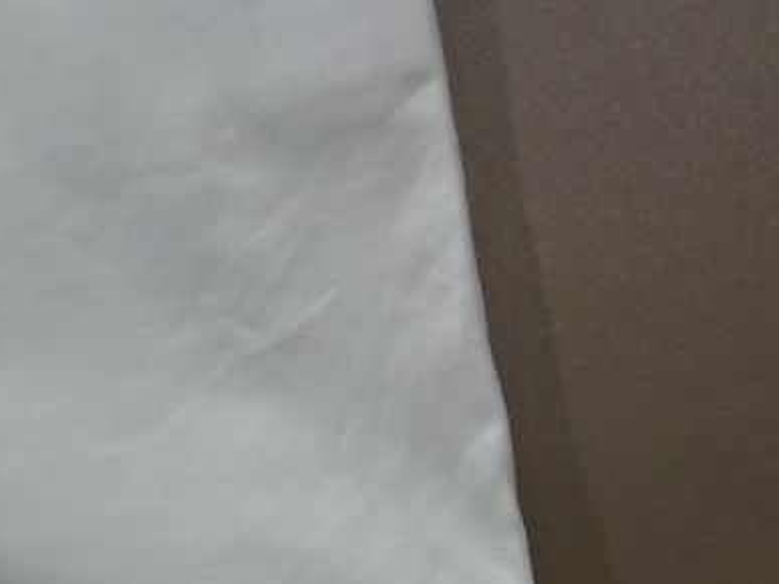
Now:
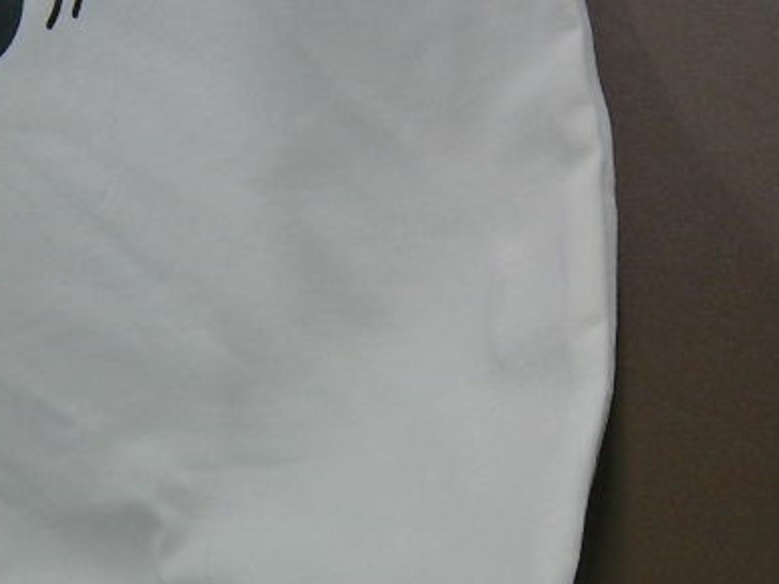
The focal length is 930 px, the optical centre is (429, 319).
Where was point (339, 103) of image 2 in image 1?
out of view
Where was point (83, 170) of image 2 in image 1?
out of view
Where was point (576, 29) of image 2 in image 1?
out of view
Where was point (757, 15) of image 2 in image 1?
out of view
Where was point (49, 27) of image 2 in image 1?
out of view
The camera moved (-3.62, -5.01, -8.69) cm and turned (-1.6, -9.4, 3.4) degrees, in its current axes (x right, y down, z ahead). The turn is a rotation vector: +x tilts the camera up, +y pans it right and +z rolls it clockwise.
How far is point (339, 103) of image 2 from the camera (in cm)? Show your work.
Match in image 1: out of view, so can't triangulate
Depth ≈ 26.4 cm
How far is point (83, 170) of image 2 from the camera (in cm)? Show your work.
Match in image 1: out of view, so can't triangulate
Depth ≈ 29.2 cm
